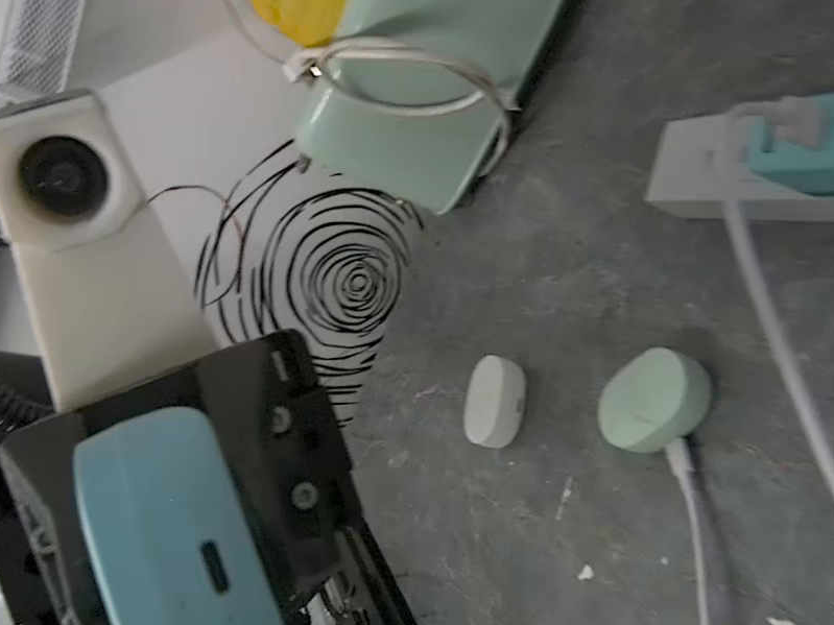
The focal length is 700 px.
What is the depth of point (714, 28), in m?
0.428
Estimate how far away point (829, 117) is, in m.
0.281
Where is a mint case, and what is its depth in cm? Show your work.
Pixel: (659, 398)
Endpoints: (606, 441), (700, 365)
Span in the image = √((700 − 606)² + (441 − 365)²) = 121 px
Actual span ≈ 6.3 cm
Depth = focal length × actual span / span in the image = 700 × 6.3 / 121 = 36.4 cm
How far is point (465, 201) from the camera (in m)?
0.648
